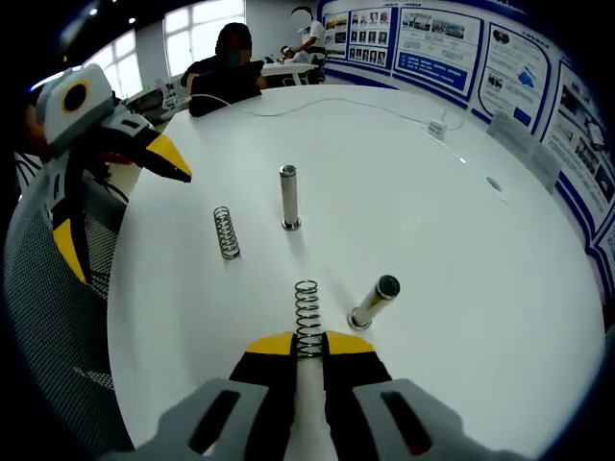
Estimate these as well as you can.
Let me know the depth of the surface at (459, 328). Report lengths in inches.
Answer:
Depth: 4.7 in.
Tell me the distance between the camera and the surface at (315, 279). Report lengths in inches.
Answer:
Maybe 5.8 in.
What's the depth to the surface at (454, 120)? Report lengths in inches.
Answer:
About 20.5 in from the camera.
